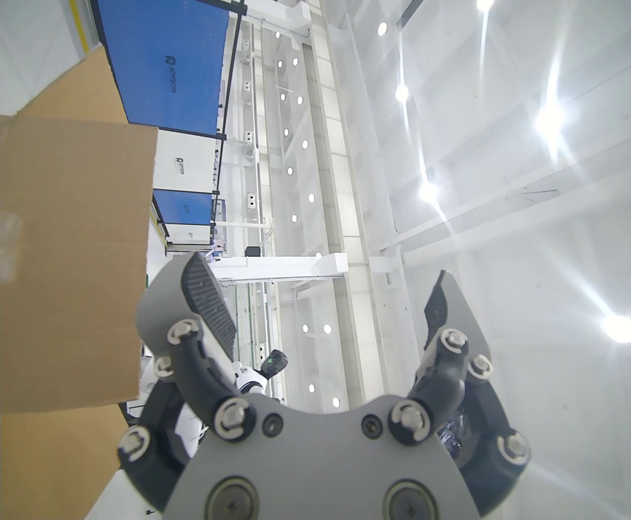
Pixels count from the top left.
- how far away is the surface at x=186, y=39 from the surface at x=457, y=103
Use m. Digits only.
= 4.1
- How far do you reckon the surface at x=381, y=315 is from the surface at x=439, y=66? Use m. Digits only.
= 5.3
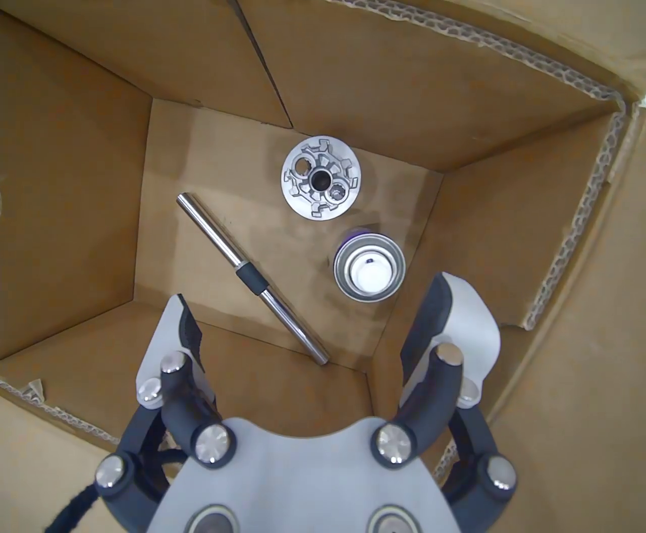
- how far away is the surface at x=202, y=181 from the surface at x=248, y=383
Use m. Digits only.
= 0.2
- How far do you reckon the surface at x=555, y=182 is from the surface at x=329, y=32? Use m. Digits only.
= 0.1
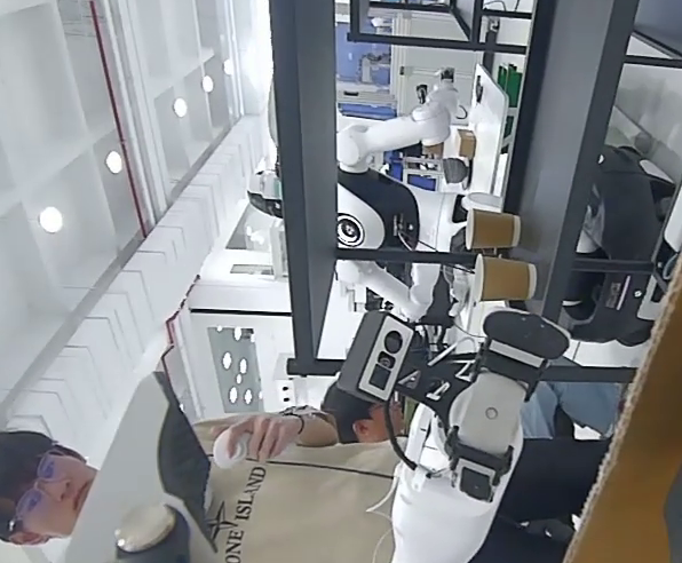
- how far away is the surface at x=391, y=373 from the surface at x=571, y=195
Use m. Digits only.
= 0.4
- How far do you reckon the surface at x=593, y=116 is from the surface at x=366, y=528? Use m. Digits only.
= 0.7
